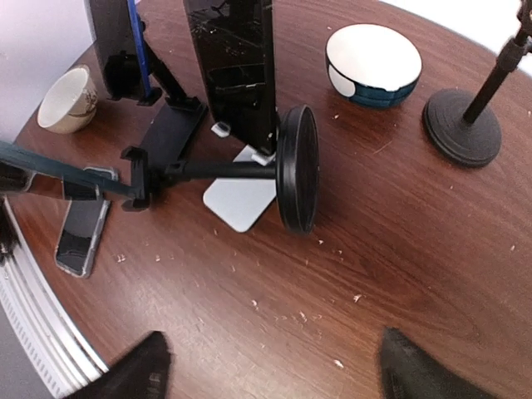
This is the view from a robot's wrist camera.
> What would the camera-frame (x right, y down, z forward) coordinates of the phone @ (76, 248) be, in centimeters, if you shifted the origin to the gripper's fingertips?
(-25.9, 1.4, 21.8)
